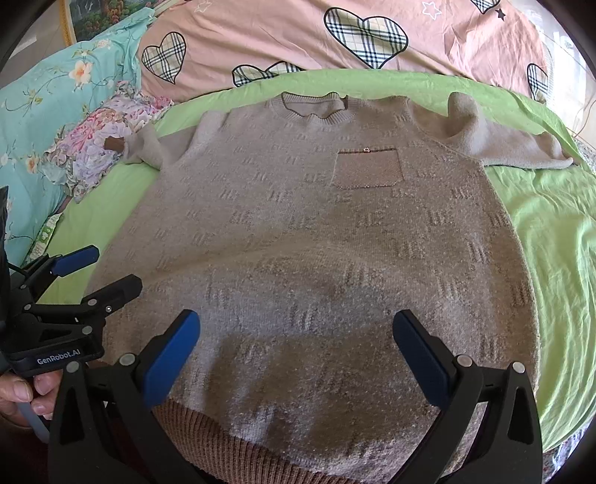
<question>Need depth of the spot at x=162, y=108 from the camera. I need it in cm. No need to be exact.</question>
<answer>Approx. 58cm</answer>
<question>need distance the spot at x=474, y=216 to the spot at x=162, y=217
I need it in cm. No need to be exact.</question>
<answer>Approx. 35cm</answer>
<question>Between the spot at x=167, y=318 and the spot at x=126, y=110, how far is it? I need it in cm. No need to be exact.</question>
<answer>Approx. 73cm</answer>
